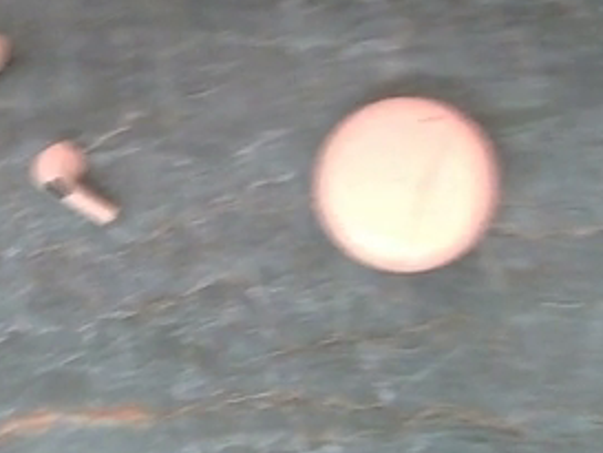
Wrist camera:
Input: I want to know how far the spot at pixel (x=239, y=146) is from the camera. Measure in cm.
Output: Around 27.4 centimetres.
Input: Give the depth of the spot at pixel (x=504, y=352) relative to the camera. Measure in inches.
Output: Around 10.2 inches.
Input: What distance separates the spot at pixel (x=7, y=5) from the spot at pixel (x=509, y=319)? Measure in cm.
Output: Around 19.4 centimetres.
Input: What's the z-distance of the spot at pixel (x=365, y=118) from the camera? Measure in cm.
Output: Around 25.0 centimetres.
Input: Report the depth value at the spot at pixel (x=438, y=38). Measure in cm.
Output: Around 26.6 centimetres.
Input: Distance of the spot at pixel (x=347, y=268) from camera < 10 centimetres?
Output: No.
